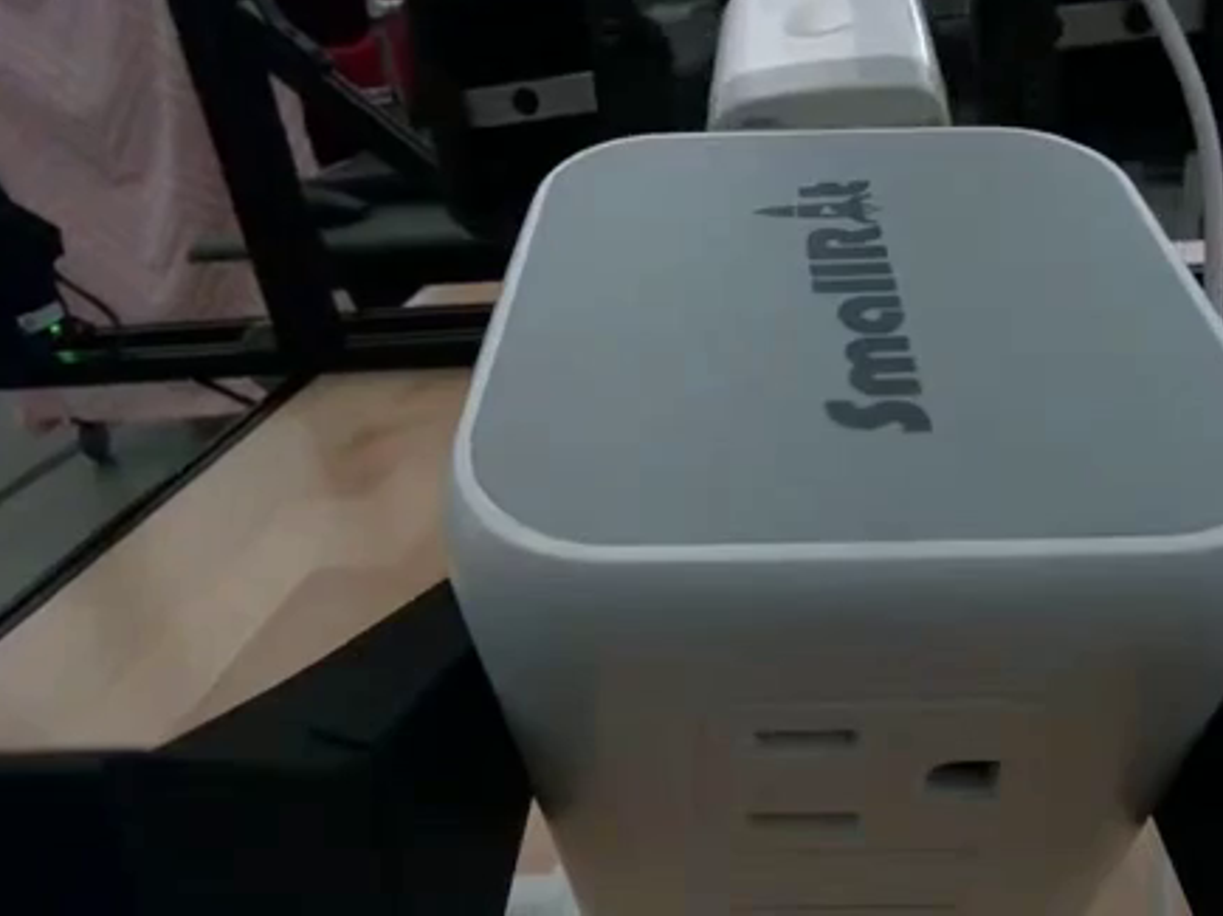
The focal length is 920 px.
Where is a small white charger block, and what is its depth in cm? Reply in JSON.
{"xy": [827, 54], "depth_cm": 13.2}
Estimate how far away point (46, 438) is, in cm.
250.5
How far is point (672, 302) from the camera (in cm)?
7.8
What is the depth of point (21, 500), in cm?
222.3
